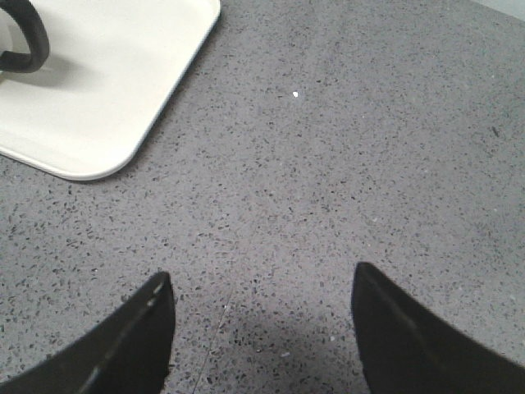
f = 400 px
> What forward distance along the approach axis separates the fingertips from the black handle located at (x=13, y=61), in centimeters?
18.7 centimeters.
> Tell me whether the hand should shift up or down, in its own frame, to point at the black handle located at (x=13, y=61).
Up.
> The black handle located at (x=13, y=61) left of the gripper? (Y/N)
Y.
